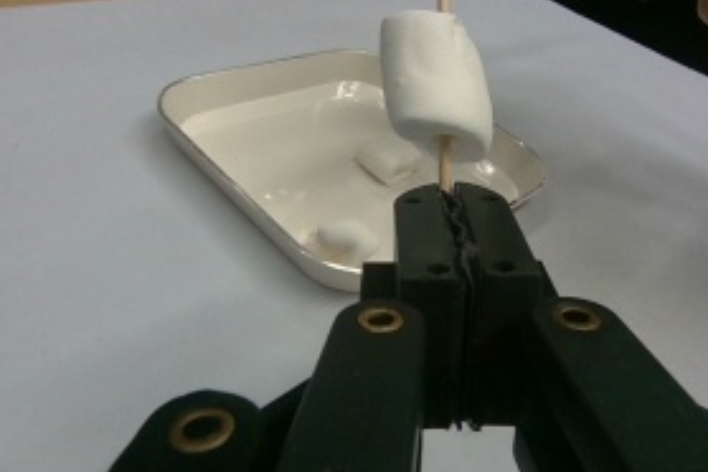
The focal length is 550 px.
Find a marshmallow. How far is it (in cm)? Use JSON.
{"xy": [386, 156], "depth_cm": 26.7}
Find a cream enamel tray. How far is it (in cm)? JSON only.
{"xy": [272, 120], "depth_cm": 28.5}
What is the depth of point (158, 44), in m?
0.324
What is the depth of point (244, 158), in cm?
25.5
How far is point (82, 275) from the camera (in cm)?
18.9
